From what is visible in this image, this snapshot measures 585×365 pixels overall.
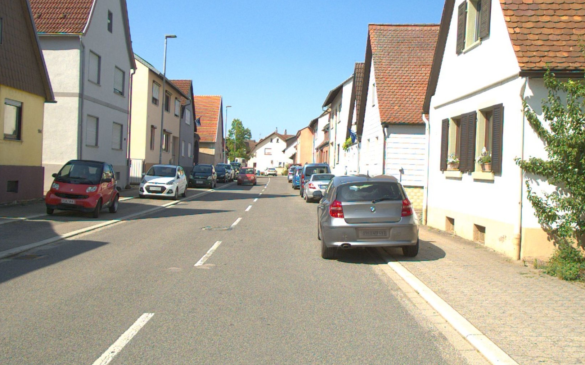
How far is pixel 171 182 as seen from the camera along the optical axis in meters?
26.5

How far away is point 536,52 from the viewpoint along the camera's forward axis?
9.85 metres

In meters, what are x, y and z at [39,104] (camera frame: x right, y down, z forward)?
(-8.97, -2.65, 20.79)

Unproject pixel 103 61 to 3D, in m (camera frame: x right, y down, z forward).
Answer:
(-8.97, -5.46, 27.69)

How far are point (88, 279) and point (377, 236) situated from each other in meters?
4.54

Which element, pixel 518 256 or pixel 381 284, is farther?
pixel 518 256

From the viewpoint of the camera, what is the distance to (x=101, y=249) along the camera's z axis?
11357mm

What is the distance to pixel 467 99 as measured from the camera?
13508mm

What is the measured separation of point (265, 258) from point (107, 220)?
8016 mm

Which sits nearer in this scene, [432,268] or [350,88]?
[432,268]

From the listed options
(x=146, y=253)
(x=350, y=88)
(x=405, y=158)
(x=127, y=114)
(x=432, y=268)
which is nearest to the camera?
(x=432, y=268)

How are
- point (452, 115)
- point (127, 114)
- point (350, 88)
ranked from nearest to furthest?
point (452, 115)
point (127, 114)
point (350, 88)

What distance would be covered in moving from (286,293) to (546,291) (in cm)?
334

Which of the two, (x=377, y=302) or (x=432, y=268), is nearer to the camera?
(x=377, y=302)

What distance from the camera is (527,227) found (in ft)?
32.5

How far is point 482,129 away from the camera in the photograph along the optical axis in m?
12.6

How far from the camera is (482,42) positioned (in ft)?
41.1

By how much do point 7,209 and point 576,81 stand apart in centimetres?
1553

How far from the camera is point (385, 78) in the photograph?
24.7 meters

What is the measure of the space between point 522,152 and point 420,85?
578 inches

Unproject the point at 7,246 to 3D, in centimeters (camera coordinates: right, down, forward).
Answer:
(-532, 113, 1103)

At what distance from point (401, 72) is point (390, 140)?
3.54 m

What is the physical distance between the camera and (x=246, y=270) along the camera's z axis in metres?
9.03
